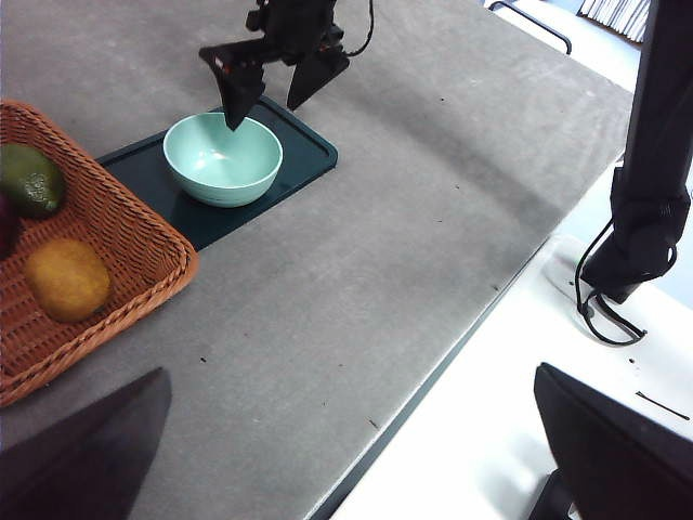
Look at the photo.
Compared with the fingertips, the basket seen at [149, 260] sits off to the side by 186 mm left.
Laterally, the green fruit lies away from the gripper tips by 287 mm left.
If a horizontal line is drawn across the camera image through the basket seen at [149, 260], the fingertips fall below it.
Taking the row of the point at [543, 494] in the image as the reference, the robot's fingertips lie above it.
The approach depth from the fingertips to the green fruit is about 330 mm.
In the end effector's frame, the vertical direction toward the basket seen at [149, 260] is down.
